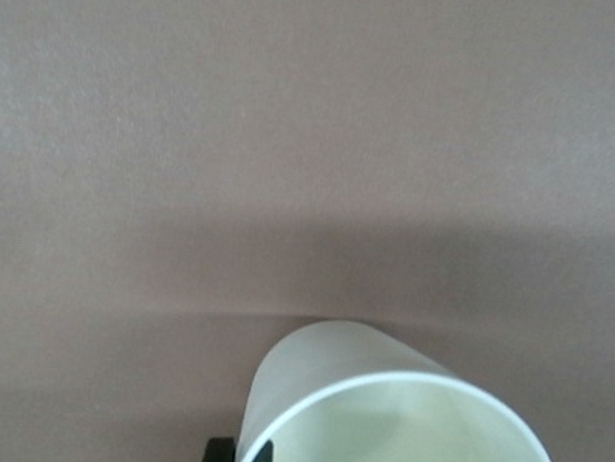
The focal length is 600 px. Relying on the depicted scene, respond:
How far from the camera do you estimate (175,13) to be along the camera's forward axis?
0.645 feet

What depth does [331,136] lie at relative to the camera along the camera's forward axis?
205mm

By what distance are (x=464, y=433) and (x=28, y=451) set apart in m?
0.149

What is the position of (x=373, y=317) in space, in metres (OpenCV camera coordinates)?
(0.023, 0.031, 0.210)

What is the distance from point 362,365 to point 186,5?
13.0 cm

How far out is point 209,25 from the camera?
0.650ft

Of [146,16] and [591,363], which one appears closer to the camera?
[146,16]

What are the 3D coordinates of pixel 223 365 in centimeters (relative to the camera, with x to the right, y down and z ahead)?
(-3.0, 4.7, 20.6)

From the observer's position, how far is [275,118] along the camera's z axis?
0.202 meters

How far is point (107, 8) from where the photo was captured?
0.638ft

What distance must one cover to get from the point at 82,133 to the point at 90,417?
0.321 feet

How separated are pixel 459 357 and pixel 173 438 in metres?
0.106

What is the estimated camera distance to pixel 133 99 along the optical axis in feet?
0.646

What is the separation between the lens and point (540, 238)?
0.214 meters

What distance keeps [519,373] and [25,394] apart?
17.6cm

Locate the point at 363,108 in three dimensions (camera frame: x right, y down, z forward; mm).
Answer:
(19, -41, 205)

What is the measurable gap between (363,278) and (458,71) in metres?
0.077

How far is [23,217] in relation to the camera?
0.642 feet

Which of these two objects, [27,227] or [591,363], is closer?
[27,227]

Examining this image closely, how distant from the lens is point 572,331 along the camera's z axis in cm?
21.8
